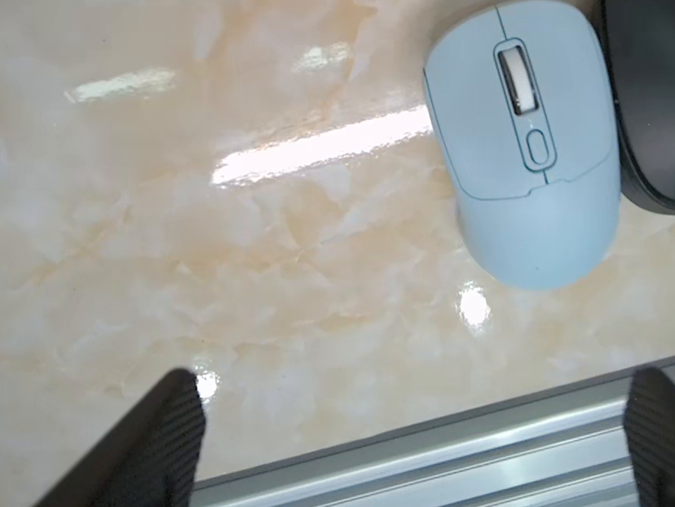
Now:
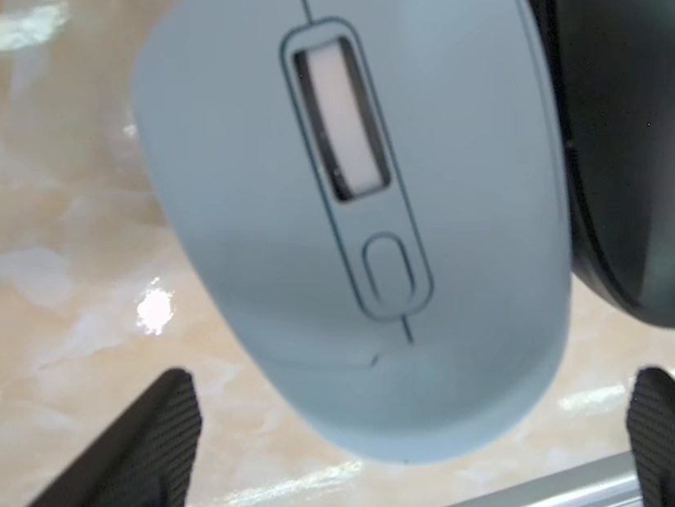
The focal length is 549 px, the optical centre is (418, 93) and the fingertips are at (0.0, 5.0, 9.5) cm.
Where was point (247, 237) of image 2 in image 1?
[475, 128]
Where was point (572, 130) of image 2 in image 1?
[617, 94]
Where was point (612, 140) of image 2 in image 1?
[636, 96]
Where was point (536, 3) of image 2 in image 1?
[599, 34]
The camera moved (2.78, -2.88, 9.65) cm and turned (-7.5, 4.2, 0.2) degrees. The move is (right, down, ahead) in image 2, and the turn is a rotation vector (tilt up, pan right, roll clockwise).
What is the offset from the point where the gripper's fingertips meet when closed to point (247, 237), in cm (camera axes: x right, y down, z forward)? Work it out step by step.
In image 1: (475, 128)
Lens distortion: small
With the camera's turn undone = (475, 128) rotated by (7.5, -4.2, -0.2) degrees = (435, 56)
Disparity in x = 435 - 247 = 188 px
Pixels from centre = 435 - 418 = 17 px
Depth = (focal length * move right - pixels from centre * move ahead) / disparity = (549 * 2.78 - 17 * 9.65) / 188 = (1526.22 - 164.05) / 188 = 1362.17 / 188 = 7.2 cm
Right of the camera = (x - centre x) * depth / focal length = (247 - 418) * 7.2 / 549 = -2.2 cm
Down from the camera = (y - centre y) * depth / focal length = (237 - 93) * 7.2 / 549 = 1.9 cm
Offset = (right, down, depth) - fingertips = (-2.2, 1.9, 7.2) - (0.0, 5.0, 9.5) = (-2.2, -3.1, -2.3) cm
Between the fingers? no
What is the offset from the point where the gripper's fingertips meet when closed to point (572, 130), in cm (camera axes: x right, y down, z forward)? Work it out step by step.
In image 1: (617, 94)
Lens distortion: small
With the camera's turn undone = (617, 94) rotated by (7.5, -4.2, -0.2) degrees = (574, 22)
Disparity in y = 22 - 130 = -108 px
Pixels from centre = 22 - 93 = -71 px
Depth = (focal length * move down - pixels from centre * move ahead) / disparity = (549 * (-2.88) - (-71) * 9.65) / (-108) = (-1581.12 - (-685.15)) / (-108) = -895.97 / (-108) = 8.3 cm
Right of the camera = (x - centre x) * depth / focal length = (572 - 418) * 8.3 / 549 = 2.3 cm
Down from the camera = (y - centre y) * depth / focal length = (130 - 93) * 8.3 / 549 = 0.6 cm
Offset = (right, down, depth) - fingertips = (2.3, 0.6, 8.3) - (0.0, 5.0, 9.5) = (2.3, -4.4, -1.2) cm
Between the fingers? no
